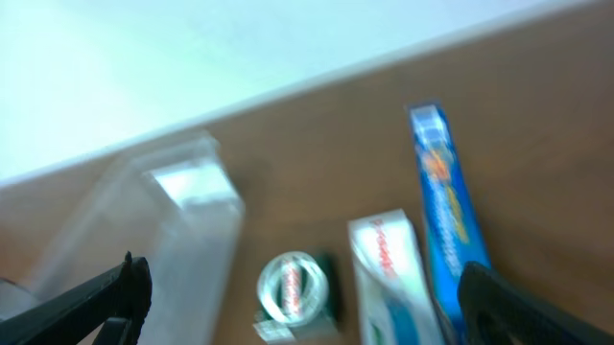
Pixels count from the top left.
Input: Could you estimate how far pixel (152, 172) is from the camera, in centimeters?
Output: About 42.2 centimeters
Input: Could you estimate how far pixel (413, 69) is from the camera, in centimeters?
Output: About 52.5 centimeters
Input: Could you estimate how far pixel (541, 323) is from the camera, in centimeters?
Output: About 6.2 centimeters
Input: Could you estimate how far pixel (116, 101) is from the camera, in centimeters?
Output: About 63.7 centimeters
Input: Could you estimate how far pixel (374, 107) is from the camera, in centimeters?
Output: About 47.4 centimeters
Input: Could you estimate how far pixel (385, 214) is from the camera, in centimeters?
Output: About 31.7 centimeters
